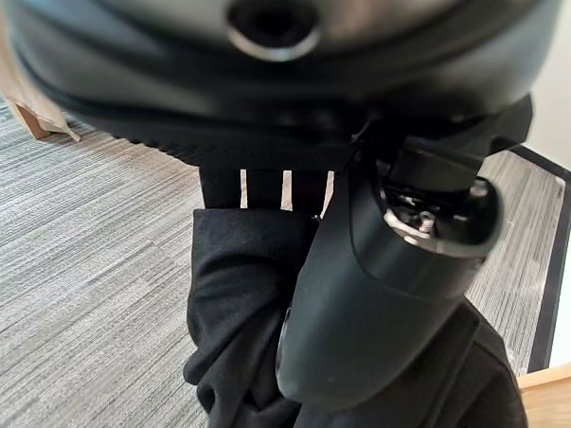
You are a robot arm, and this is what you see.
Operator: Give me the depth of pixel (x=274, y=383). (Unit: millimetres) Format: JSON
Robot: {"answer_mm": 100}
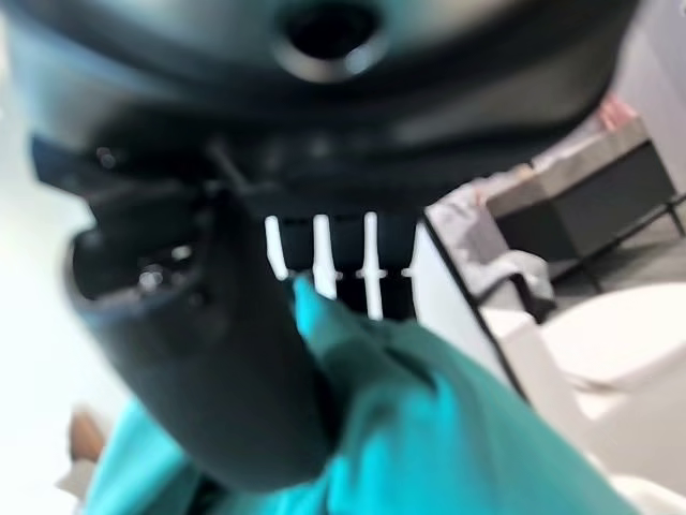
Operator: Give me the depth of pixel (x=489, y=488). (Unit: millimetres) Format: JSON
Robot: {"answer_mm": 57}
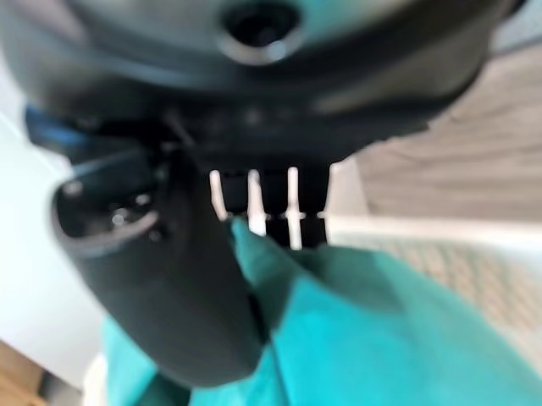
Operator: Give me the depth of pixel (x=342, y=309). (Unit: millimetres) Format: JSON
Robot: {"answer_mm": 69}
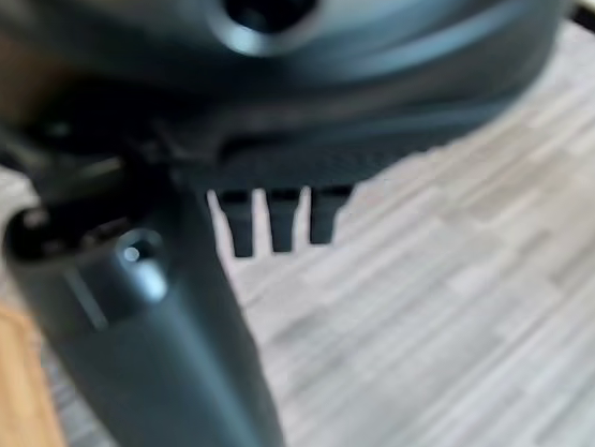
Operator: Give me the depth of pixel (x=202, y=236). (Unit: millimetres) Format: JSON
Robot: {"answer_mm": 80}
